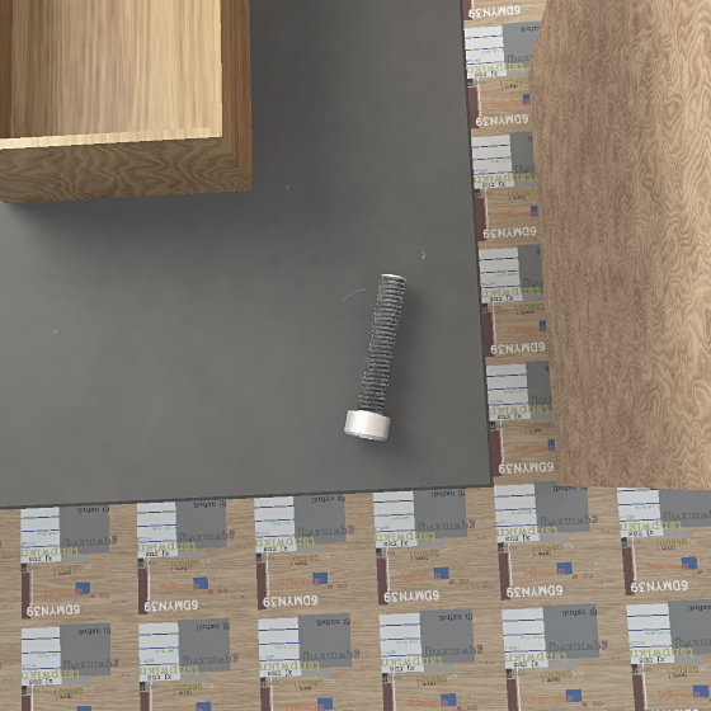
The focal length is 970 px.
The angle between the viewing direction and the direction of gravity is 8 degrees.
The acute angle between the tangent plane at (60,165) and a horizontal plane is 90 degrees.
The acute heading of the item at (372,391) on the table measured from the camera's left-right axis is 80 degrees.
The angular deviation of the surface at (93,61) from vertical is 90 degrees.
